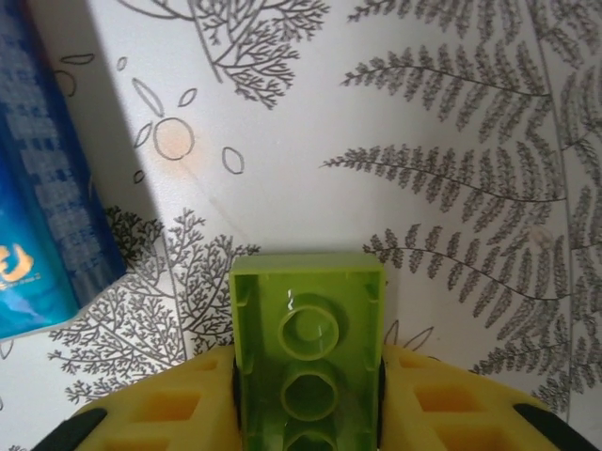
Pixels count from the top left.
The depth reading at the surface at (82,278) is 6.8 cm.
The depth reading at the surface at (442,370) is 7.6 cm.
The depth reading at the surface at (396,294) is 9.1 cm.
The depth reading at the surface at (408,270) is 8.9 cm.
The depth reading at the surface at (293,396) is 8.6 cm.
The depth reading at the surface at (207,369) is 7.9 cm.
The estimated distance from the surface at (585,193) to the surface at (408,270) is 4.5 cm.
